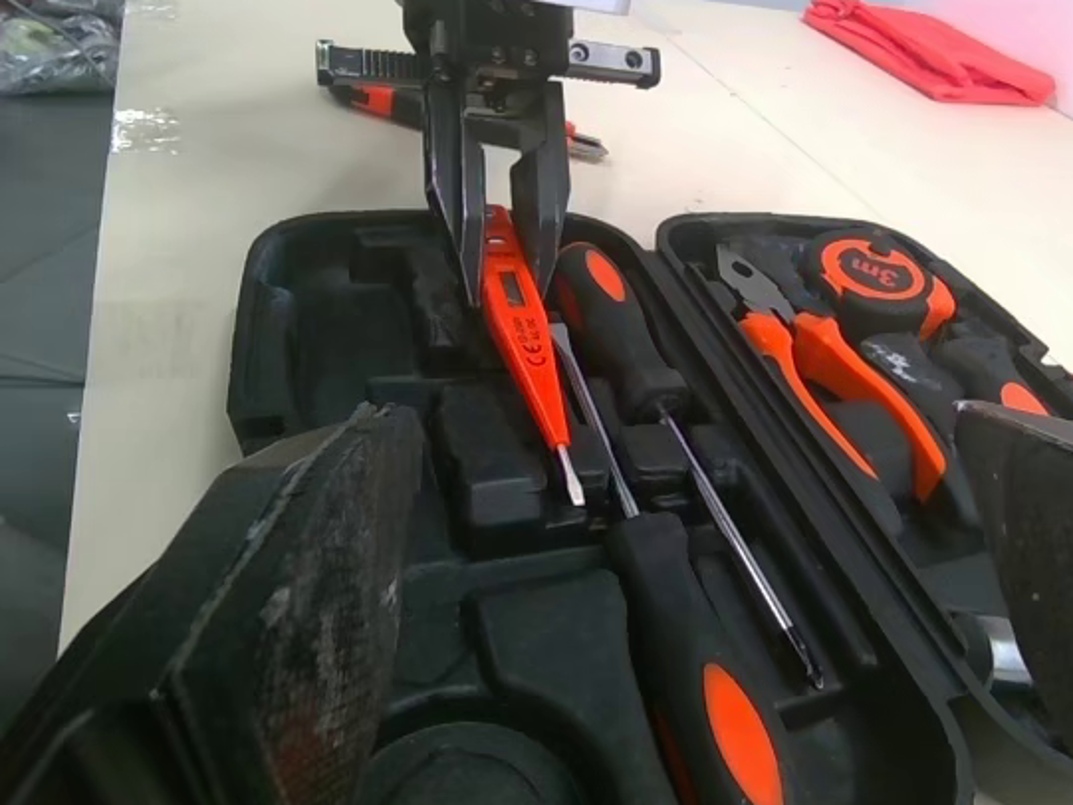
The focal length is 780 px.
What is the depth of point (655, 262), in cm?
30.8
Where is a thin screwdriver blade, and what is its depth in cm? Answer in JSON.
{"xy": [562, 451], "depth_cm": 22.1}
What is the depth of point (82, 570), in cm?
18.8
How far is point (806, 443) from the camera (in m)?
0.24
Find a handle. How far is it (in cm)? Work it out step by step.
Location: (597, 302)
Endpoints: (583, 350), (643, 315)
Size in the image = sqrt((643 - 583)^2 + (350 - 315)^2) = 69 px
Actual size: about 2.5 cm
Distance from the camera = focal length * actual size / size in the image = 780 * 2.5 / 69 = 28.3 cm
